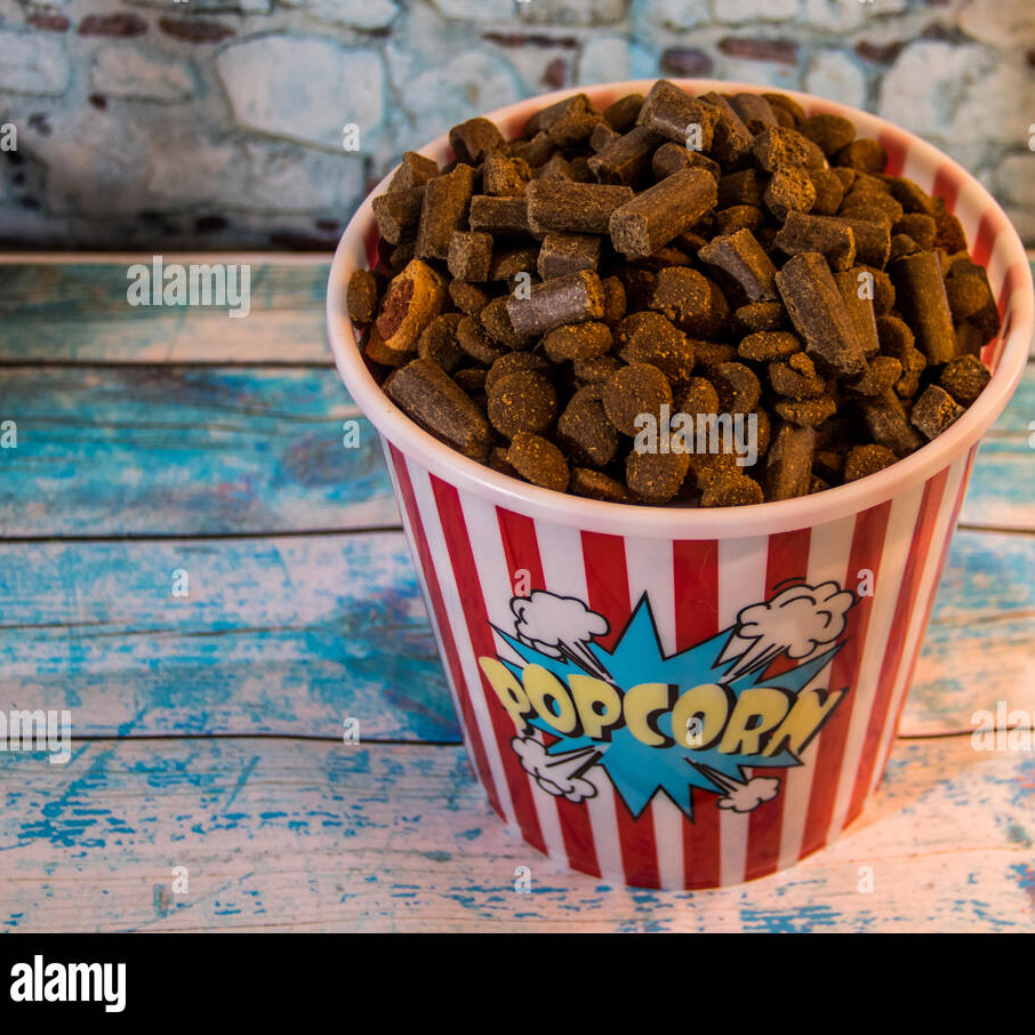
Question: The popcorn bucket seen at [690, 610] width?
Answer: 187mm

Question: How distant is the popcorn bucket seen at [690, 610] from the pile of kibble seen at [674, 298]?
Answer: 77mm

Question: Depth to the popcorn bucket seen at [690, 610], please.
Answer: 459mm

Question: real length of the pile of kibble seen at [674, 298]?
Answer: 164mm

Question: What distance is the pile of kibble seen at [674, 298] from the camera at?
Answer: 463mm

